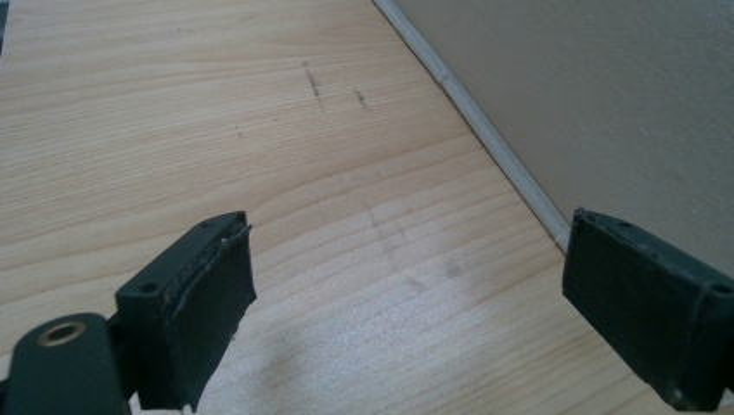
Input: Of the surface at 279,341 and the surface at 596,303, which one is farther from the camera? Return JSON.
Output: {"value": "surface at 279,341"}
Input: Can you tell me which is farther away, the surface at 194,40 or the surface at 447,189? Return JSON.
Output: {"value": "surface at 194,40"}
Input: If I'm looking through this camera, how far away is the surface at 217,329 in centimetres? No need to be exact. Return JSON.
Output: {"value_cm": 8}
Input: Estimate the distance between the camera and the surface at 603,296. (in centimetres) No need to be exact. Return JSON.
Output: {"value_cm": 8}
